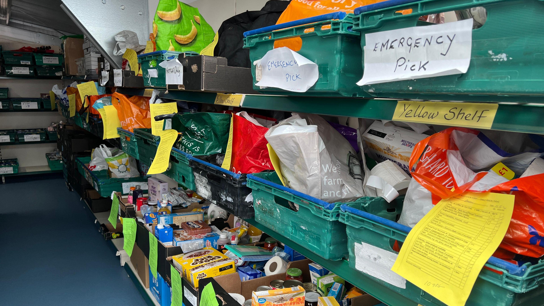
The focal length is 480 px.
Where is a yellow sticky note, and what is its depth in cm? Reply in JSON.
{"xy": [447, 112], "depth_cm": 127.5}
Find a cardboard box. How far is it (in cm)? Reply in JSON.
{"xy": [391, 144], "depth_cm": 175.5}
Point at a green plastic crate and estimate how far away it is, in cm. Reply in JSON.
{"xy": [319, 51], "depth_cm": 153.5}
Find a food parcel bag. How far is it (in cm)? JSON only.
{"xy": [316, 159], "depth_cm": 161.4}
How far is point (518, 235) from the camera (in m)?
1.196
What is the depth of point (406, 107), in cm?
137.0
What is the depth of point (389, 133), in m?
1.788
